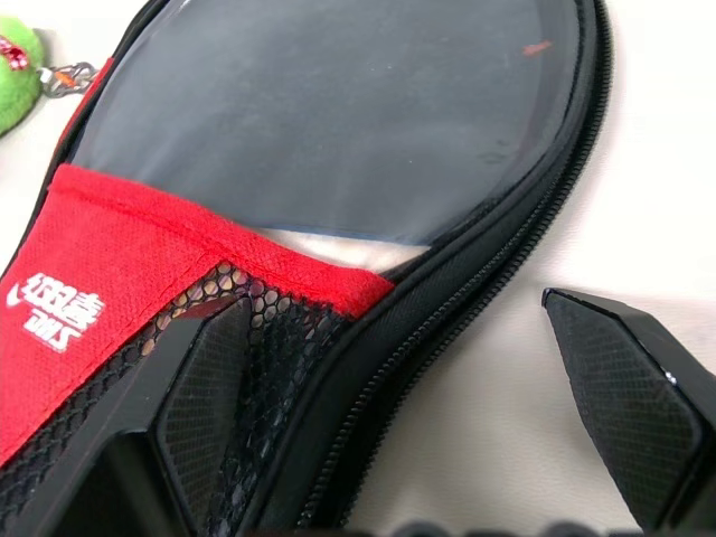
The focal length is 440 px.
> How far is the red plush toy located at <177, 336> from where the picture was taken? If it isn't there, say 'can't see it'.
can't see it
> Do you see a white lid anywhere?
No
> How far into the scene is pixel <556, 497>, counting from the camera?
Its depth is about 90 mm.
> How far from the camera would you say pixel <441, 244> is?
The depth is 99 mm.
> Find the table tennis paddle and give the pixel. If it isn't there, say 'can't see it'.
<337, 124>
